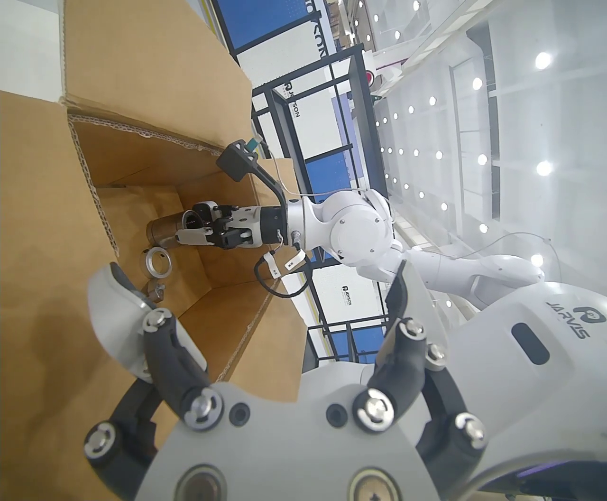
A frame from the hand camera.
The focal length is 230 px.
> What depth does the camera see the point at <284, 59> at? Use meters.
about 2.576 m
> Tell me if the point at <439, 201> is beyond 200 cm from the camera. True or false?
true
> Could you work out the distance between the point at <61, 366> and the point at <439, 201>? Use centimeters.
about 620.7 cm
